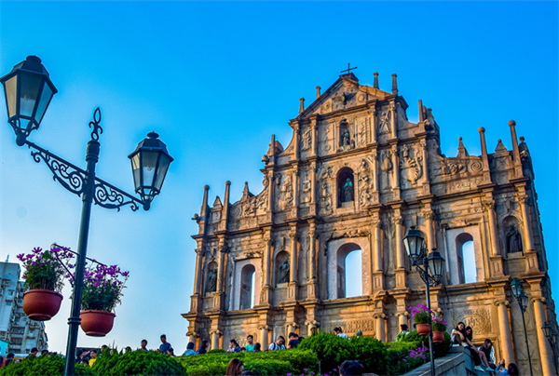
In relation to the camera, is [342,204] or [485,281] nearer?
[485,281]

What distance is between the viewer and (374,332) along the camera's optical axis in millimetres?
26969

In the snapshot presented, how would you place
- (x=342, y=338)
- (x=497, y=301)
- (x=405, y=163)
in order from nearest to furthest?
(x=342, y=338) → (x=497, y=301) → (x=405, y=163)

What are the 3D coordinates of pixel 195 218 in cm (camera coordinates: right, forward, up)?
(-472, 3378, -169)

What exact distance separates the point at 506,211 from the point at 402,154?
5.94 meters

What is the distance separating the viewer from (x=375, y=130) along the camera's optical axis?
3153 cm

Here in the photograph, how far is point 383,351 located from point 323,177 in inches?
712

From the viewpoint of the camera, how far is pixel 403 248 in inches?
1105

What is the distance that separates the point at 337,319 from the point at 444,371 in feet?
45.2

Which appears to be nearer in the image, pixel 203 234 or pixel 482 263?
pixel 482 263

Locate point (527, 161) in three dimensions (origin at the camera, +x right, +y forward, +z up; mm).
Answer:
(11287, 27438, 1207)

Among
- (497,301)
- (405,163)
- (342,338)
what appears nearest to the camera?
(342,338)

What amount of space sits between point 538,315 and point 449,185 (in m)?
7.21

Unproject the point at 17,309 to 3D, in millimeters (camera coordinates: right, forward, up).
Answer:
(-30497, 70188, -14138)

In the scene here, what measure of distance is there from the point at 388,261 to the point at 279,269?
5805mm

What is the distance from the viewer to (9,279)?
64938 millimetres

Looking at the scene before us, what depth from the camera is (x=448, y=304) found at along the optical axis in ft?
86.1

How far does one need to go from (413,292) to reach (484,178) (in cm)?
621

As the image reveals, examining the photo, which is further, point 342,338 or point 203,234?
point 203,234

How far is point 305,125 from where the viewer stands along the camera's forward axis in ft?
112

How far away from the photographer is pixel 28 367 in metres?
9.92

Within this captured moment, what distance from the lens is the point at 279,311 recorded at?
2952 centimetres

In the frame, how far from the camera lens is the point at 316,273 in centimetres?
2953
